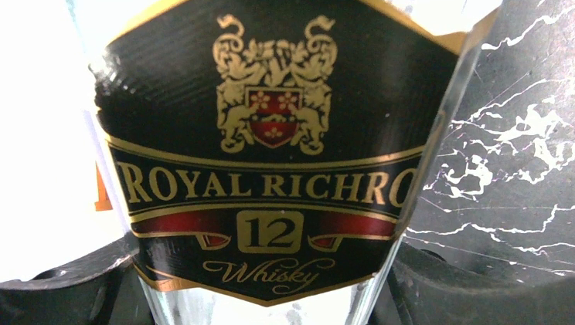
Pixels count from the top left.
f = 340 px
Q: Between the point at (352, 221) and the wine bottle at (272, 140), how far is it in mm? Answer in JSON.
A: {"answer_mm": 22}
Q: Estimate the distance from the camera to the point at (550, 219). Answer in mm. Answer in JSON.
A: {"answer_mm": 221}
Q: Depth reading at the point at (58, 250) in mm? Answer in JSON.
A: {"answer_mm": 507}
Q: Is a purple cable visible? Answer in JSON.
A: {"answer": false}
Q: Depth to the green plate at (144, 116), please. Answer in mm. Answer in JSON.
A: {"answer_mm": null}
